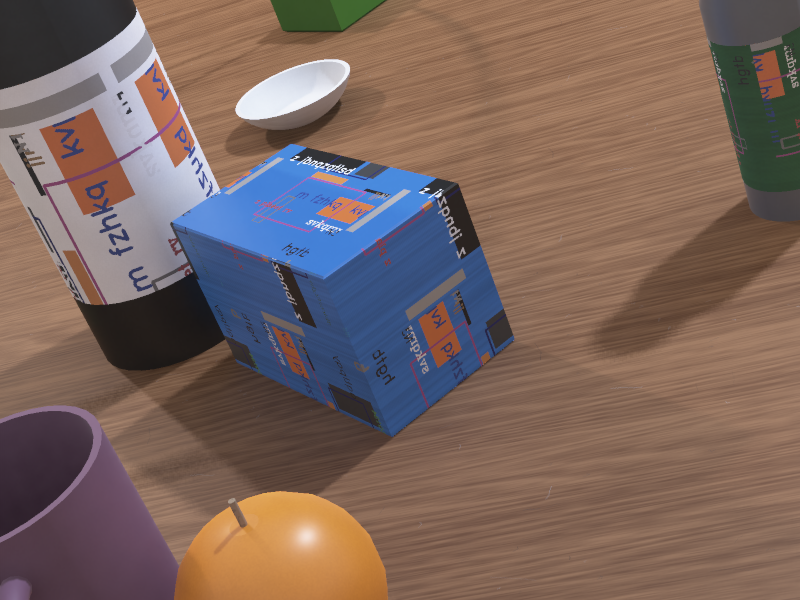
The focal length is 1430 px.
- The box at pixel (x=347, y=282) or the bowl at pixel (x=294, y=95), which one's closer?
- the box
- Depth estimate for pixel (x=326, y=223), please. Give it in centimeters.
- 57.8 cm
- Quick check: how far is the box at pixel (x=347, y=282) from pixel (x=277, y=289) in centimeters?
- 4.5 cm
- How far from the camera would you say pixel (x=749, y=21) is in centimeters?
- 56.6 cm
